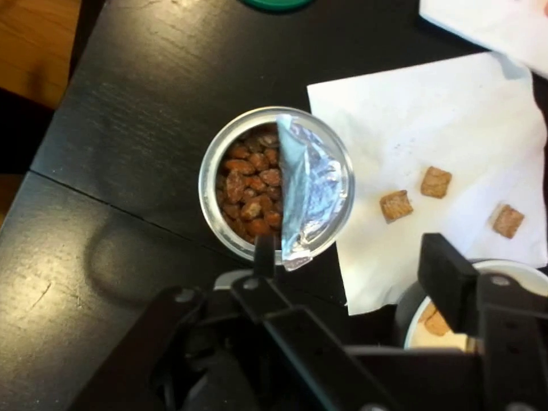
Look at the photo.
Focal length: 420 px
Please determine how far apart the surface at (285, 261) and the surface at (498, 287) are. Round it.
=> roughly 11 cm
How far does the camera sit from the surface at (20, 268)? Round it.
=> The camera is 27 cm from the surface at (20, 268).
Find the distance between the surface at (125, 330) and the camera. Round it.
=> 28 cm.
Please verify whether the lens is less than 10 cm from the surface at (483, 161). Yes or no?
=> no
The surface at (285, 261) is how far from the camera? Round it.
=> About 22 cm.
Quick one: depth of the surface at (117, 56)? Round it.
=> 26 cm from the camera.
